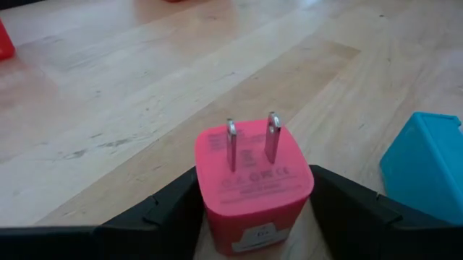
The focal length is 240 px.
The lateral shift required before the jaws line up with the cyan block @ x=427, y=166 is 5.6 centimetres to the right.
